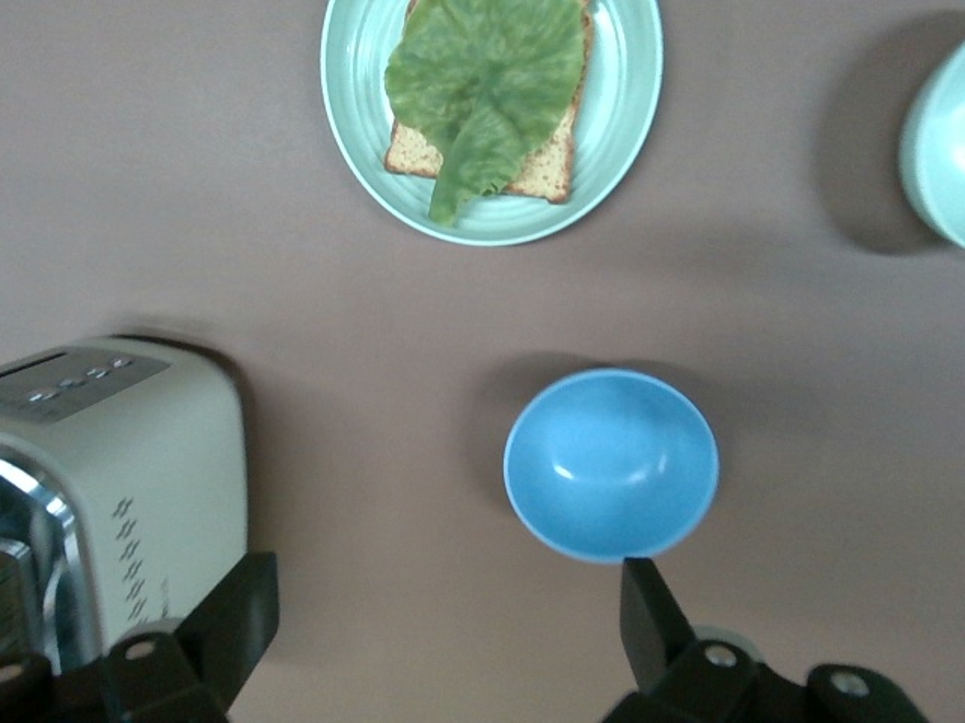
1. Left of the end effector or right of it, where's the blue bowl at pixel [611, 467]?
Right
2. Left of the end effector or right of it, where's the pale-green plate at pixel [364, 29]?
Left
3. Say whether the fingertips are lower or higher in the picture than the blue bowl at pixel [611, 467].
Lower
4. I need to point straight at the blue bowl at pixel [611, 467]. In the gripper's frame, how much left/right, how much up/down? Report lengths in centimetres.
9.8 centimetres right, 3.1 centimetres down
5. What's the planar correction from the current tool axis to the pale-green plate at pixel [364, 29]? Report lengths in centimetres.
6.5 centimetres left, 25.0 centimetres up
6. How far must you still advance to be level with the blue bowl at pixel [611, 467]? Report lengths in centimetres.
25.2 centimetres
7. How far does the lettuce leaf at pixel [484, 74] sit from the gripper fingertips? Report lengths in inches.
11.3 inches
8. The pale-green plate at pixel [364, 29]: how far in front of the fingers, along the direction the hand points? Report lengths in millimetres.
210 millimetres
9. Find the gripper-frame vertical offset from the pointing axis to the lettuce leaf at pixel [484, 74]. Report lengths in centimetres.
21.5 centimetres up
